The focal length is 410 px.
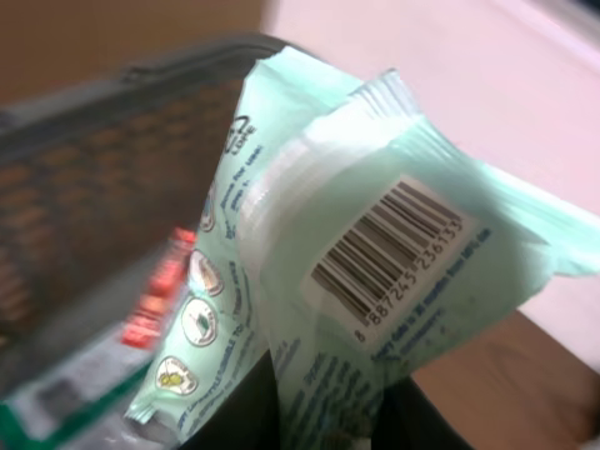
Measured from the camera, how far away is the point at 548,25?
1.465 feet

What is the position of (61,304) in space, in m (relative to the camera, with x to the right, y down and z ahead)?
(-0.241, 0.081, 0.423)

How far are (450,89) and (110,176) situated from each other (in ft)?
1.46

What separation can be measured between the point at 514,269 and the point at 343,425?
4.3cm

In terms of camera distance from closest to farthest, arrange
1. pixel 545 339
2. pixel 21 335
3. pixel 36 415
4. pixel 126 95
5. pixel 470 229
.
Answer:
pixel 470 229 → pixel 126 95 → pixel 36 415 → pixel 21 335 → pixel 545 339

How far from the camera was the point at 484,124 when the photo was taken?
0.54 meters

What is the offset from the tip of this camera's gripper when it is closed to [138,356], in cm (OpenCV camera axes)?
(-17.0, 10.1, 32.9)

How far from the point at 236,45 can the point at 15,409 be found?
386mm

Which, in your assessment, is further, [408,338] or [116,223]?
[116,223]

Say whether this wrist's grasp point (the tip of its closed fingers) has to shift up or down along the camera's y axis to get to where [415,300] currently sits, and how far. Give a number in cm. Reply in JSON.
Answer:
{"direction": "up", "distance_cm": 2.1}

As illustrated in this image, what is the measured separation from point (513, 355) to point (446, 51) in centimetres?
45.8

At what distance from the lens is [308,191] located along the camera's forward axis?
80 millimetres

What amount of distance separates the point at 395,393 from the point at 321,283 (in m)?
0.02

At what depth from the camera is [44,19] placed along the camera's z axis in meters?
0.72

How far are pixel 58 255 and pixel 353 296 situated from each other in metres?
0.38

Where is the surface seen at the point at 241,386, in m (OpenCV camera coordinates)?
(-0.010, 0.029, 0.072)

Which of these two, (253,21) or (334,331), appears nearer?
(334,331)

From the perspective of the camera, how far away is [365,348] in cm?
7.3

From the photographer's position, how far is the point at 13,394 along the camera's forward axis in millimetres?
392

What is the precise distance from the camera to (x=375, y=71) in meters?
0.61

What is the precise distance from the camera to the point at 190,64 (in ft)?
1.14

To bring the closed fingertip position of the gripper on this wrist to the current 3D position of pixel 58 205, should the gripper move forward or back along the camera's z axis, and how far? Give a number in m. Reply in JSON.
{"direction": "forward", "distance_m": 0.240}

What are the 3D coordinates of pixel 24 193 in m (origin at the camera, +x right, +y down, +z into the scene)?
(-0.199, -0.023, 0.303)

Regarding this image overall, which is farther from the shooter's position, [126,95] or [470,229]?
[126,95]

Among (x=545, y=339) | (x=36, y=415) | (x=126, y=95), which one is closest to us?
(x=126, y=95)

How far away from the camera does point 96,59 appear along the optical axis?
0.70m

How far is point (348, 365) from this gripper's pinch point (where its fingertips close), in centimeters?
2.3
